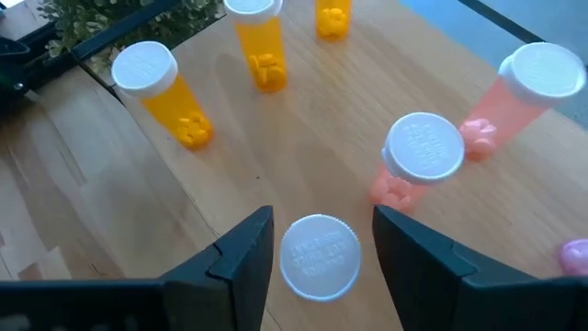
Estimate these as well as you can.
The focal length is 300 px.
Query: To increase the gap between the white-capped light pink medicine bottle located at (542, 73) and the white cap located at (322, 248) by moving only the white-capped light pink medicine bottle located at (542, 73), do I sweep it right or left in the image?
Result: right
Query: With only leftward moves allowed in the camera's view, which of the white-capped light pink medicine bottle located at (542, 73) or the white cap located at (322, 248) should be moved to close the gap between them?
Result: the white-capped light pink medicine bottle
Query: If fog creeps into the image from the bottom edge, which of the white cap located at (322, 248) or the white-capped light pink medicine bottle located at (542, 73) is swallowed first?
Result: the white cap
